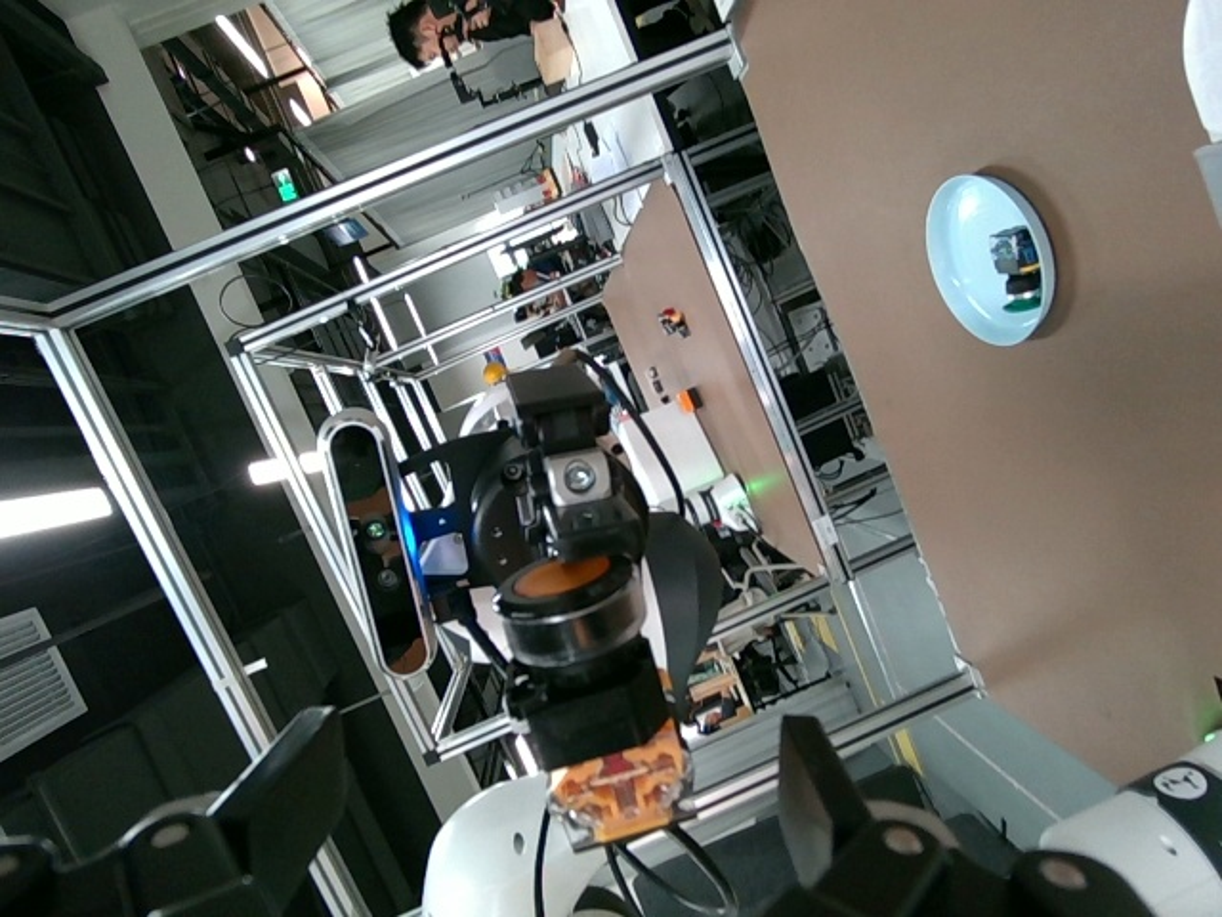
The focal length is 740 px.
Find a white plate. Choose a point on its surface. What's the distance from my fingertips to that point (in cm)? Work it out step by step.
Where the fingertips would meet: at (567, 730), depth ~ 16.4 cm
White plate: at (974, 209), depth ~ 75.6 cm
Forward = object depth - fingertip depth = 75.6 - 16.4 = 59.2 cm
Right of the fingertips ~ 38.1 cm
Down from the fingertips ~ -32.0 cm
Straight-line distance = sqrt(forward**2 + right**2 + down**2) = sqrt(59.2**2 + 38.1**2 + (-32.0)**2) = 77.3 cm
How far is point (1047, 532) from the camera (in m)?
0.893
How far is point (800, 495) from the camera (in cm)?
194.2
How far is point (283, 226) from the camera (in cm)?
114.7
